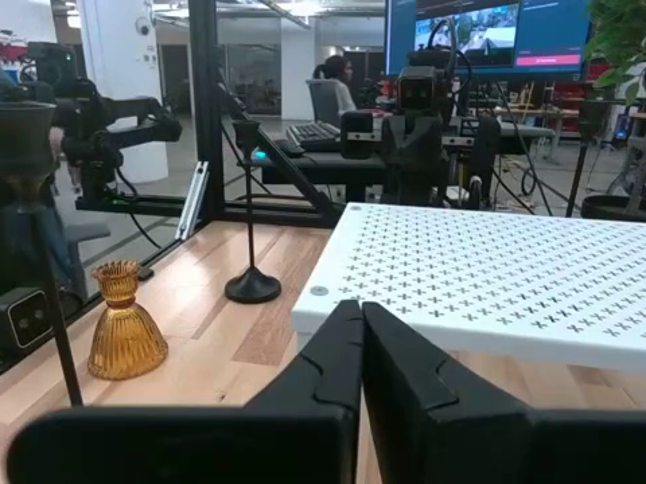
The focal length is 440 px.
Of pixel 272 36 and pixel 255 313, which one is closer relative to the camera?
pixel 255 313

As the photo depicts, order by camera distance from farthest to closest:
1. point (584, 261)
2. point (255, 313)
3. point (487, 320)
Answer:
point (255, 313) → point (584, 261) → point (487, 320)

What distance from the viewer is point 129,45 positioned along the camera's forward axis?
3.38 metres

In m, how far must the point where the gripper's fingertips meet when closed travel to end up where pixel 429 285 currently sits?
0.15

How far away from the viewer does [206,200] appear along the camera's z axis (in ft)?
2.52

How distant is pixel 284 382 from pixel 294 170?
68.8 cm

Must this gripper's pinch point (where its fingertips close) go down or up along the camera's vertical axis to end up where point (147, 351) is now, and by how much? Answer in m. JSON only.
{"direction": "down", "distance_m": 0.077}

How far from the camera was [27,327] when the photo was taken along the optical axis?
38.8 cm

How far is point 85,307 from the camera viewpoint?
474mm

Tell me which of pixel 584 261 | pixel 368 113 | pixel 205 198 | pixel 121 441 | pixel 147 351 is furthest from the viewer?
pixel 205 198

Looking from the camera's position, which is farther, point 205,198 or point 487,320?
point 205,198

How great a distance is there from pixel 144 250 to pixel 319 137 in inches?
23.99

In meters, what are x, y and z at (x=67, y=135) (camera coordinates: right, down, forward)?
(-0.462, -0.194, 0.785)

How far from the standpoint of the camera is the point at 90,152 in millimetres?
793

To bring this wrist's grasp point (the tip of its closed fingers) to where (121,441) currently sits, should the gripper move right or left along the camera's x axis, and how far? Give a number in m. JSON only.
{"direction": "left", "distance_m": 0.026}

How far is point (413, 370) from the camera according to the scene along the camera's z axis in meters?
0.07

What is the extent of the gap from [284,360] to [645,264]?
11.24 inches

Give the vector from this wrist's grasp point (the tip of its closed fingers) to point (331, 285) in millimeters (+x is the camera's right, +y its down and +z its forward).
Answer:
(-5, 5, 134)

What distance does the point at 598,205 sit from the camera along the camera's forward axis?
23.97 inches

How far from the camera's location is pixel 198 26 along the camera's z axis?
68.9 centimetres

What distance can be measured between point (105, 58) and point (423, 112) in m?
3.46

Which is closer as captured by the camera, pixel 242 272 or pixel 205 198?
pixel 242 272

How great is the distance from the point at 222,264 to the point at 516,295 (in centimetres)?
43.7

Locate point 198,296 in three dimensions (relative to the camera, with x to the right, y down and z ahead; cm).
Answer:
(-14.6, 6.4, 51.2)

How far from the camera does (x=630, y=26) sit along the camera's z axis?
0.51 m

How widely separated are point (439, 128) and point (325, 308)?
398mm

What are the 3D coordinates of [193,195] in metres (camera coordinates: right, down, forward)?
(-0.218, -0.078, 0.732)
